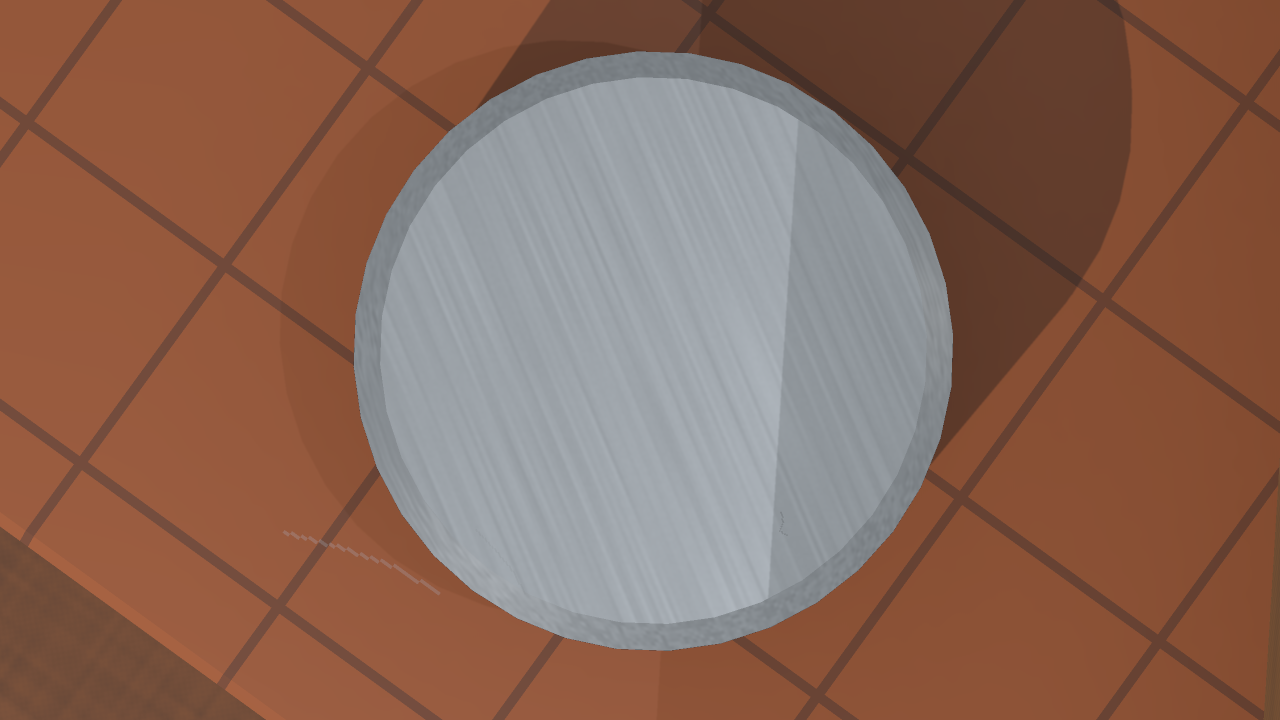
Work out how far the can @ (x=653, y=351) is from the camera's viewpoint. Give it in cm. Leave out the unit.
54.0
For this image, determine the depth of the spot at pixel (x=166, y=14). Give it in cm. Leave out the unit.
57.6
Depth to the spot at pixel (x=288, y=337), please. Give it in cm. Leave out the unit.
57.5
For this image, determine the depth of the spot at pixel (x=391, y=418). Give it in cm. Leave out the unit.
54.0
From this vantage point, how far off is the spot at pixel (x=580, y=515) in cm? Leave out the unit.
54.0
